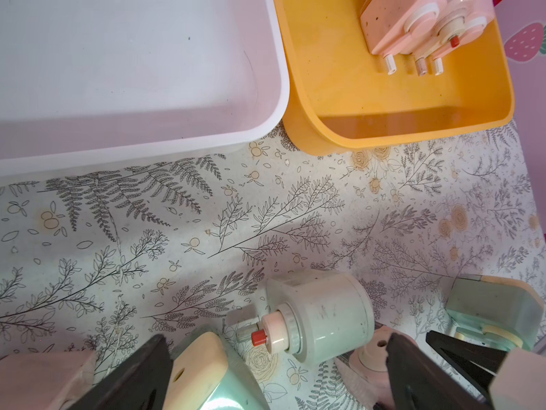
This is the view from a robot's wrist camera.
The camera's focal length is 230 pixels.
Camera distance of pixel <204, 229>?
8.6 inches

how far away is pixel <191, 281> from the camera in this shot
8.2 inches

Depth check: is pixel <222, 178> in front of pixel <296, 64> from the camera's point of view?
nope

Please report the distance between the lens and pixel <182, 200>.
8.5 inches

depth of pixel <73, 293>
7.2 inches

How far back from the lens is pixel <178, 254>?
8.2 inches

